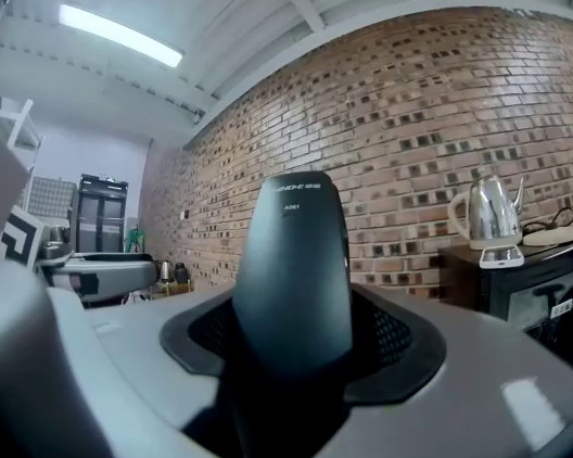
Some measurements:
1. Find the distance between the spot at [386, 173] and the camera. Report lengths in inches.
22.4
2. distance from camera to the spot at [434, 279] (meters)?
0.465
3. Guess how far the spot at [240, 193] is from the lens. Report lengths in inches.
43.6
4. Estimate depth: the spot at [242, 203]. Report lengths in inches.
42.8
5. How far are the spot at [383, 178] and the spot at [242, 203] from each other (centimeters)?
86.1
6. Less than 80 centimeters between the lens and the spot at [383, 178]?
Yes.
